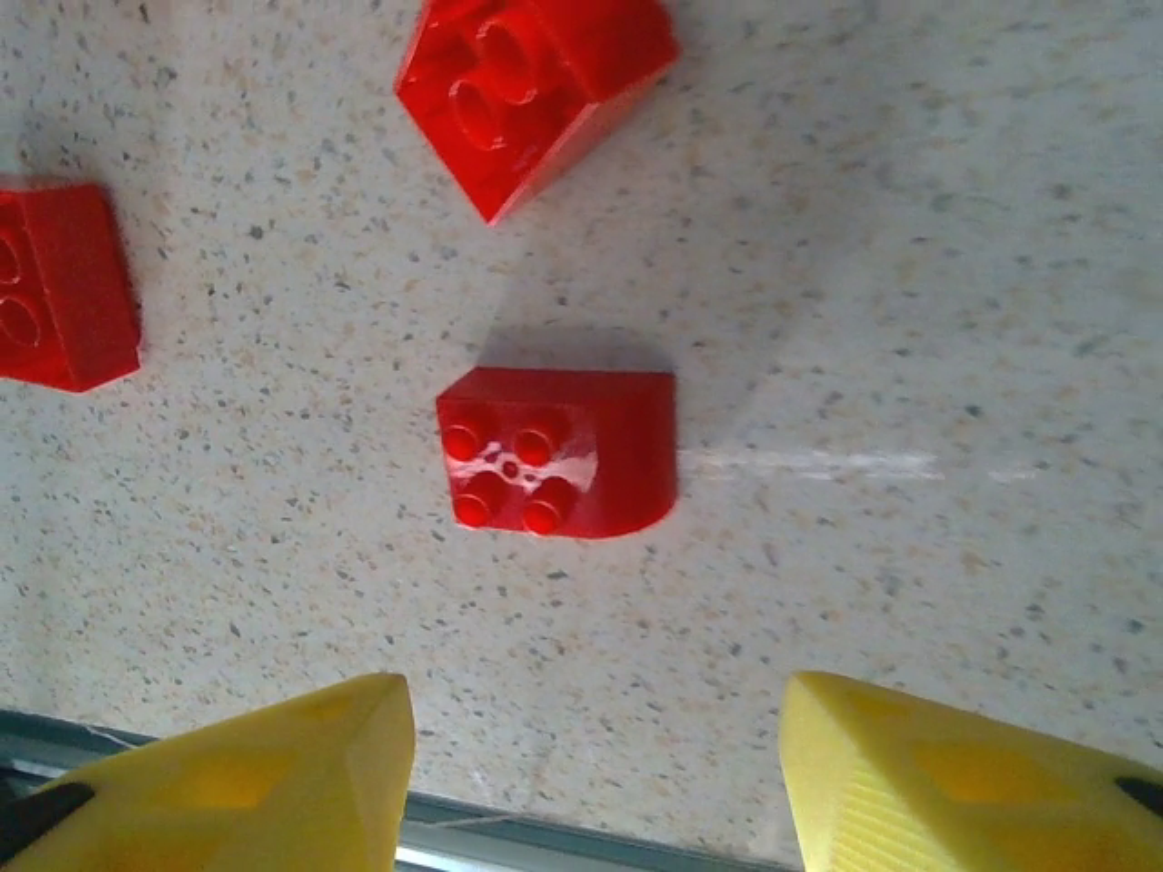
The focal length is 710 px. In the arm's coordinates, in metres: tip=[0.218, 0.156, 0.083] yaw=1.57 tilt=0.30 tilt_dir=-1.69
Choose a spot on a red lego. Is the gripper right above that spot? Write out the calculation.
Red lego: at (555, 453)
Going straight down, the gripper lands at: (692, 464)
Offset right in the picture ≈ -0.024 m
Offset up in the picture ≈ 0.010 m
Picture right, in the arm's axes = (cos(yaw), sin(yaw)) = (cos(1.57), sin(1.57)) = (0.001, 1.000)
Picture up, in the arm's axes = (-sin(yaw), cos(yaw)) = (-1.000, 0.001)
Move = offset right * picture right + offset up * picture up = -0.024 * (0.001, 1.000) + 0.010 * (-1.000, 0.001) = (-0.010, -0.024) m
Target = tip + move = (0.218, 0.156) + (-0.010, -0.024) = (0.208, 0.132) m
Length of the move = sqrt((-0.010)^2 + (-0.024)^2) = 0.026 m
Lined up (within 0.02 m)? 0.026 >= 0.02, so no
